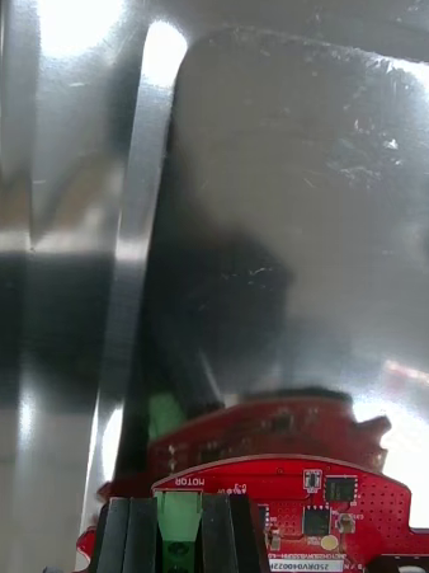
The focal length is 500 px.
range to the metal tray near (274,163): 9.0 cm
the round red circuit board near (298,544) → the metal tray near (274,163) length: 8.4 cm
the round red circuit board near (298,544) range from camera: 11.4 cm
